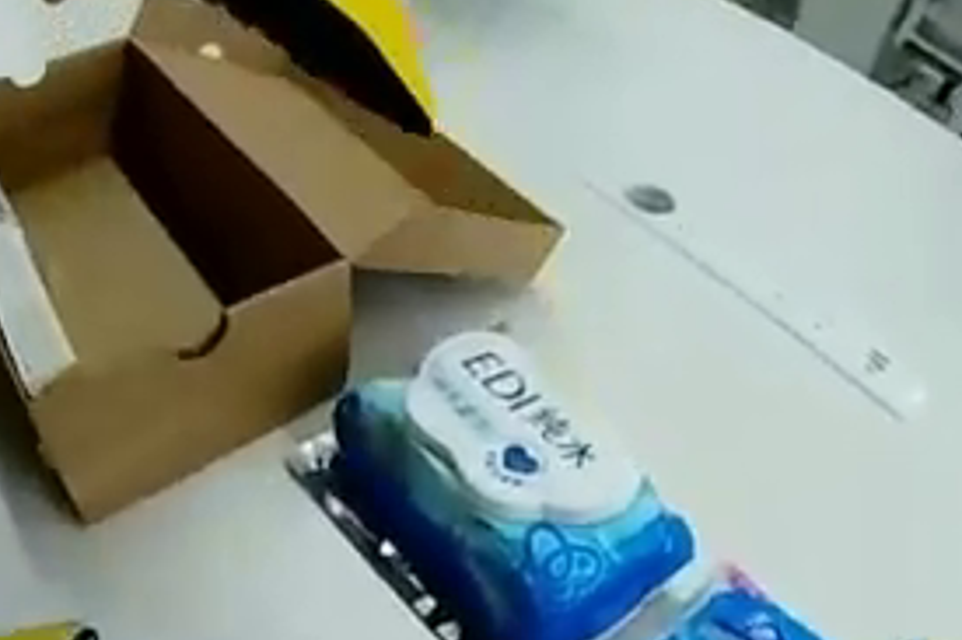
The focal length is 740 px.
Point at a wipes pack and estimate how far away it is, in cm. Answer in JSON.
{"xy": [533, 526], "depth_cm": 27.0}
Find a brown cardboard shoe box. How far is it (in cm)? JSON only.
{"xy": [190, 201], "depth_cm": 43.2}
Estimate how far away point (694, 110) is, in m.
0.705
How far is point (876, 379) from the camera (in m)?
0.461
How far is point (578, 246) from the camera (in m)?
0.507
